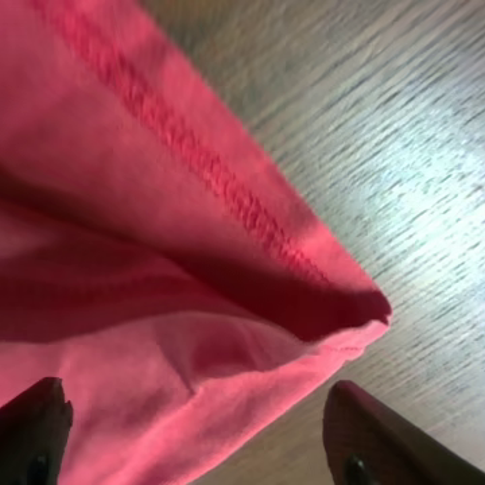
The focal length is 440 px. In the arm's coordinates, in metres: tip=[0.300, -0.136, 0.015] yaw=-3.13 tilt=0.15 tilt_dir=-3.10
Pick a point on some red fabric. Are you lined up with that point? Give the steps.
Red fabric: pixel (42, 222)
Spot straight below the gripper: (185, 350)
Offset right in the picture ≈ -0.032 m
Offset up in the picture ≈ 0.035 m
Picture right, in the arm's axes = (cos(yaw), sin(yaw)) = (cos(-3.13), sin(-3.13)) = (-1.000, -0.012)
Picture up, in the arm's axes = (-sin(yaw), cos(yaw)) = (0.012, -1.000)
Move = offset right × picture right + offset up × picture up = -0.032 × (-1.000, -0.012) + 0.035 × (0.012, -1.000) = (0.032, -0.035) m
Goal = tip + move = (0.300, -0.136) + (0.032, -0.035) = (0.332, -0.171) m
Distance to move = √(0.032² + (-0.035)²) = 0.047 m
Lined up (within 0.02 m)? 0.047 ≥ 0.02, so no
